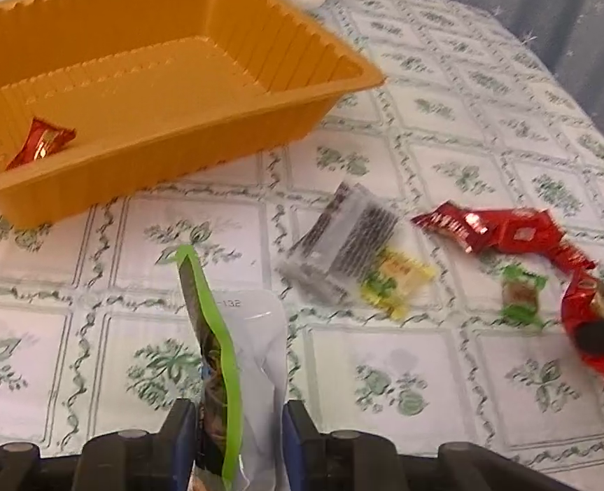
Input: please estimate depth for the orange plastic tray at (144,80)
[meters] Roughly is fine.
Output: Roughly 0.38 m from the viewpoint.
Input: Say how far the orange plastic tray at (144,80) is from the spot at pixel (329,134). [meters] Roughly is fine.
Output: Approximately 0.15 m.
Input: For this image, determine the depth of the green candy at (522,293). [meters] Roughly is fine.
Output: That's 0.30 m.
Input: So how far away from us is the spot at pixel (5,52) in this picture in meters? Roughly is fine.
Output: Roughly 0.33 m.
